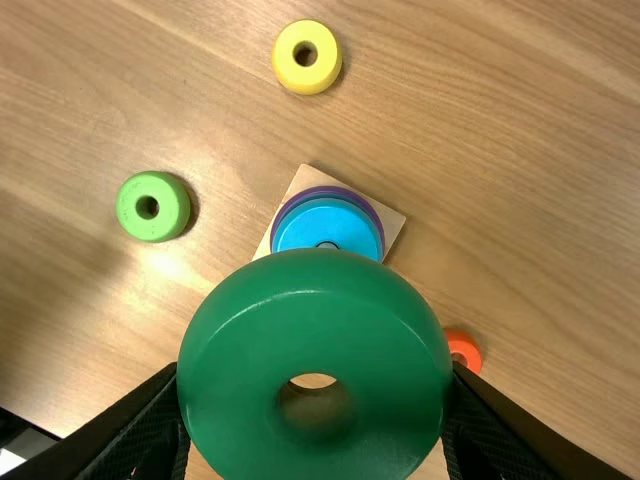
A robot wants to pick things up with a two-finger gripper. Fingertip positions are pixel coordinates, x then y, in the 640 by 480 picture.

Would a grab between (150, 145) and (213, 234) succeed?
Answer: No

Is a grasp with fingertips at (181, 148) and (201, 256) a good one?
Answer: No

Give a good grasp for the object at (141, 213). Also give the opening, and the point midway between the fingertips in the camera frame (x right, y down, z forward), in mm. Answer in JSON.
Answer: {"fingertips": [[150, 157], [166, 254]], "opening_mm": 74, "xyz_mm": [-118, -26, 295]}

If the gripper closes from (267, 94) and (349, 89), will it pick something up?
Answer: No

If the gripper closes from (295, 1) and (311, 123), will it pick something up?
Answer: Yes

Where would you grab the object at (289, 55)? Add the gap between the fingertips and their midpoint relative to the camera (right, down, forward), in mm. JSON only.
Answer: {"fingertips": [[260, 73], [354, 52]], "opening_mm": 69, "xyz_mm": [-5, -128, 275]}

